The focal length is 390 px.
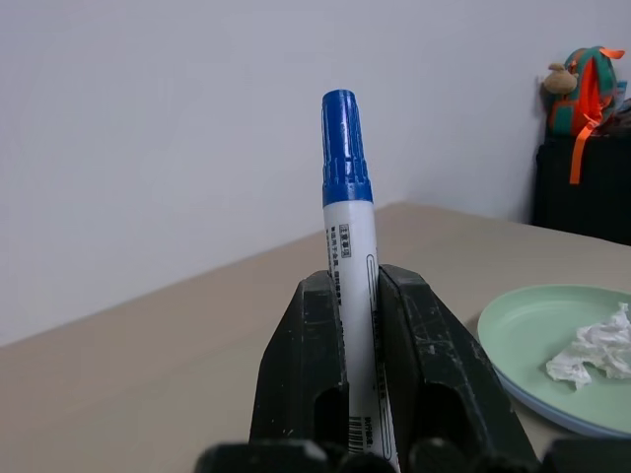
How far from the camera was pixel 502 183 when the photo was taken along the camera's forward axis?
3.159ft

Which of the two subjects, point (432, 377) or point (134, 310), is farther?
point (134, 310)

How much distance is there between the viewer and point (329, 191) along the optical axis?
0.100 metres

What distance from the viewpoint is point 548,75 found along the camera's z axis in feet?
3.051

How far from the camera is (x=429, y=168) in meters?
0.830

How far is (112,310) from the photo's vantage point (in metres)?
0.509

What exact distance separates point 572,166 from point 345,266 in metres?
1.079

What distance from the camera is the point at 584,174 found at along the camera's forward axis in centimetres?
94.0

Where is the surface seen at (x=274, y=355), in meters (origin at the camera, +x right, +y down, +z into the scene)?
(-0.007, 0.021, 0.069)

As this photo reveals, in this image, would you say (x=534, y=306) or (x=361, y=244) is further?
(x=534, y=306)

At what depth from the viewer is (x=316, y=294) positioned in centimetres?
8.1

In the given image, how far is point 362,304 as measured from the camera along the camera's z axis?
9.2 cm

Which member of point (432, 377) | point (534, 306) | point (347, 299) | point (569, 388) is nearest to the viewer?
point (432, 377)

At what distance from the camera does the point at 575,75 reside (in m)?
0.902

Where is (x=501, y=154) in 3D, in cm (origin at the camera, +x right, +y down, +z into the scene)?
(44.5, -20.3, 92.9)

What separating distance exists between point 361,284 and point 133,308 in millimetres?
493

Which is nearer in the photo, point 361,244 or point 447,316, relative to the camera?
point 447,316

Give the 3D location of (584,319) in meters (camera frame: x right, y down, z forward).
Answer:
(0.265, 0.080, 0.381)

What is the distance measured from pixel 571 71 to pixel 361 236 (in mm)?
1082

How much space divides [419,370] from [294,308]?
27 millimetres

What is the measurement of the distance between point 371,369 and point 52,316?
1.856 feet

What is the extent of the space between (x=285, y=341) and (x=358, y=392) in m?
0.029

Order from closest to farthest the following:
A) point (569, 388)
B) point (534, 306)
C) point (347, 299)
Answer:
1. point (347, 299)
2. point (569, 388)
3. point (534, 306)
